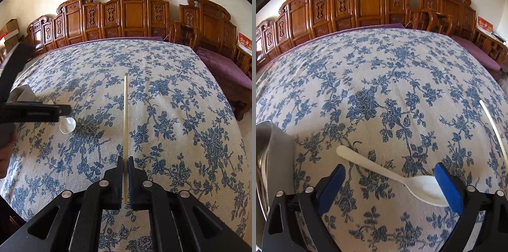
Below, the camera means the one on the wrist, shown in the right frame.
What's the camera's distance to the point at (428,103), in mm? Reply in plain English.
The point at (428,103) sits 182 mm from the camera.
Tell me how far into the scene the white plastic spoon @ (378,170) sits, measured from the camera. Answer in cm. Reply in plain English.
The white plastic spoon @ (378,170) sits 12.9 cm from the camera.
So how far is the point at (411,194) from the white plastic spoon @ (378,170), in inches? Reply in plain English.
The vector from the point at (411,194) to the white plastic spoon @ (378,170) has a length of 1.9 in.
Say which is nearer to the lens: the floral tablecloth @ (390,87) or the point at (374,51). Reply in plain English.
Looking at the floral tablecloth @ (390,87) and the point at (374,51), the camera sits closer to the floral tablecloth @ (390,87).
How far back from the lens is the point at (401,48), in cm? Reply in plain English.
The camera sees the point at (401,48) at a depth of 28.6 cm.
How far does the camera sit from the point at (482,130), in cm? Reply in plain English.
The point at (482,130) appears at a camera distance of 15.5 cm.
